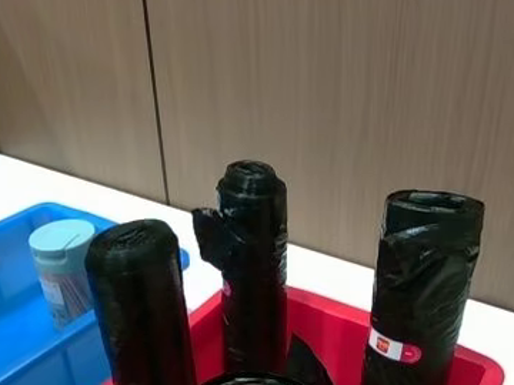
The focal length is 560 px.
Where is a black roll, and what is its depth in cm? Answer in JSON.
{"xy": [430, 228], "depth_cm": 25.2}
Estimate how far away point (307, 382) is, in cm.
16.8
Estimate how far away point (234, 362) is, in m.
0.360
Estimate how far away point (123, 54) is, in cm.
58.9
